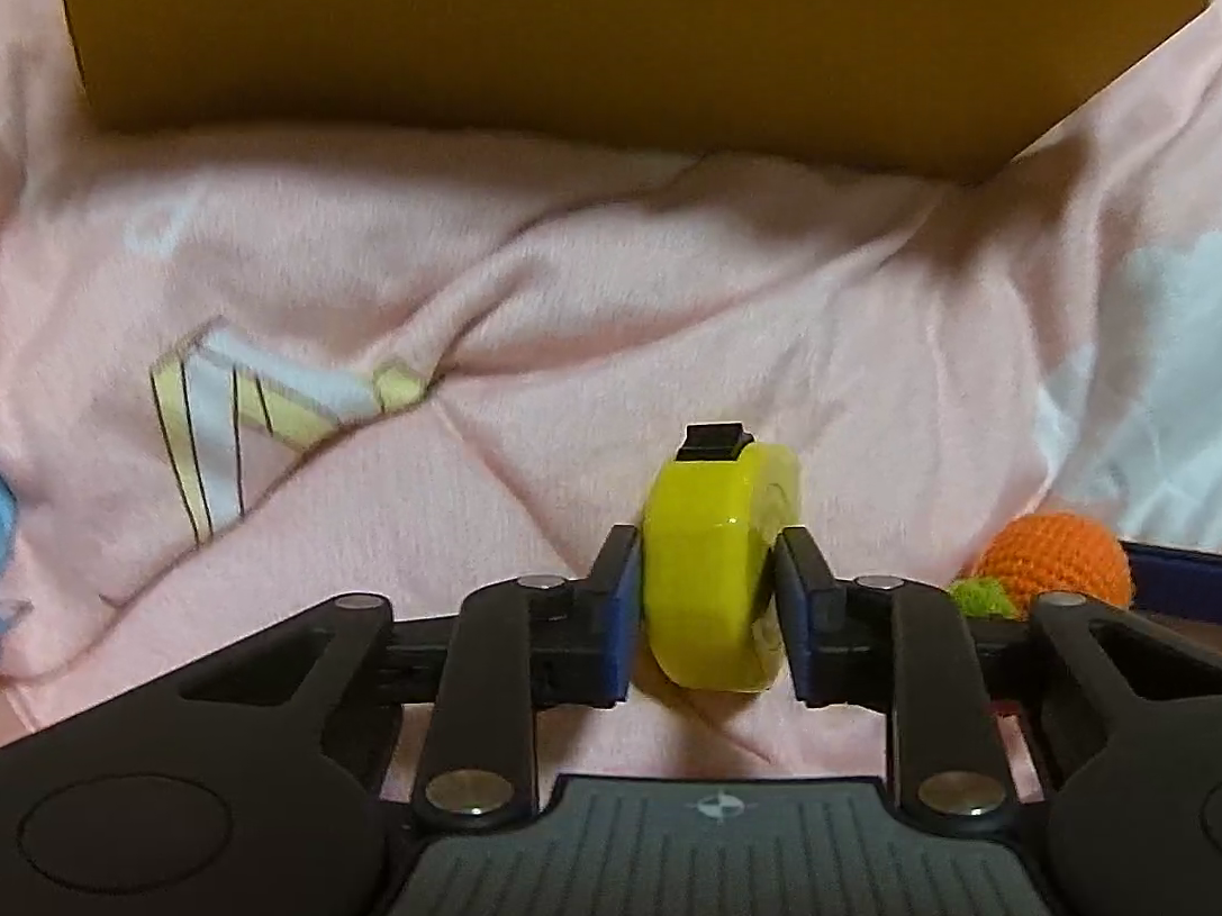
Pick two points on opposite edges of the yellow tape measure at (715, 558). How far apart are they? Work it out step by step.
Actual size ≈ 5.2 cm
Edge pixels: (701, 692), (730, 423)
Size in pixels = sqrt((730 - 701)^2 + (692 - 423)^2) = 271 px
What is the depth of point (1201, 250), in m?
0.23
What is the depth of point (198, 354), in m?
0.14
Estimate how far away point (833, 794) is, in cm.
6.1
